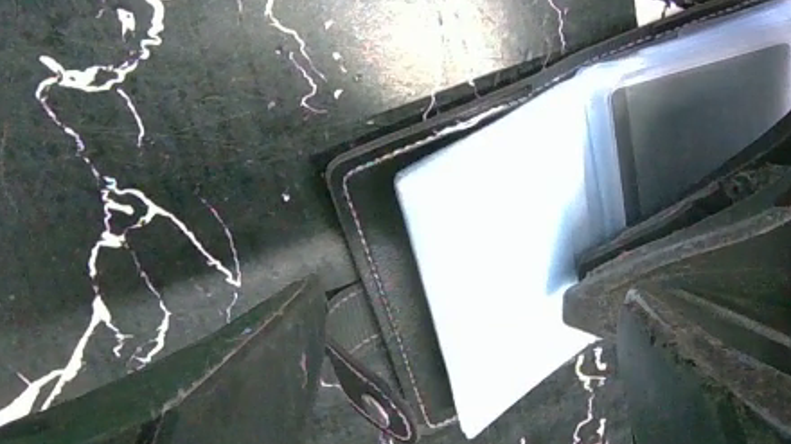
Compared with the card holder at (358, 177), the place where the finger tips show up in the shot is lower.
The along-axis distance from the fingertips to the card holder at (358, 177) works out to 4.3 centimeters.
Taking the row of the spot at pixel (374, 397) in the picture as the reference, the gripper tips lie above it.
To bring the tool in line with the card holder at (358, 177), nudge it left.
